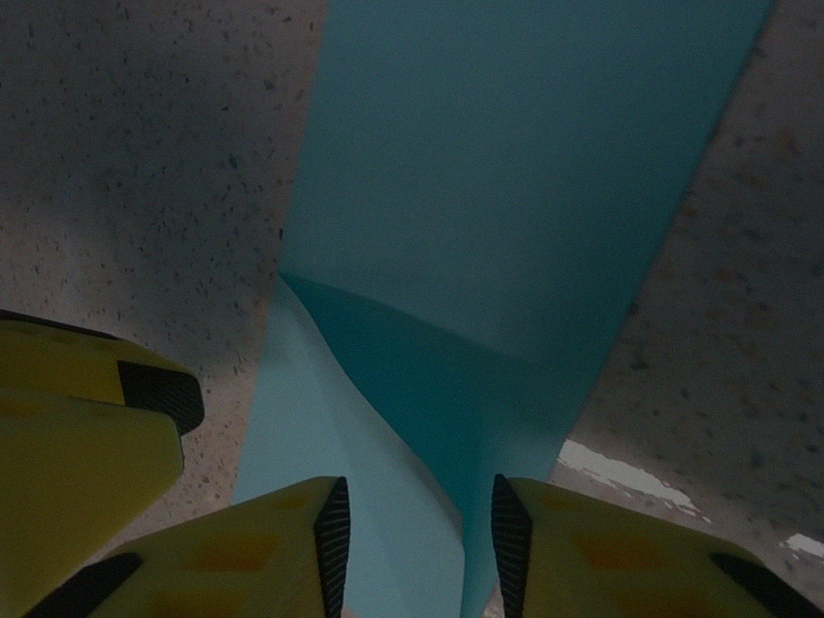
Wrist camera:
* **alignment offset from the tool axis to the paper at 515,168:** right 20 mm, up 52 mm
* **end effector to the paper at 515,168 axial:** 44 mm
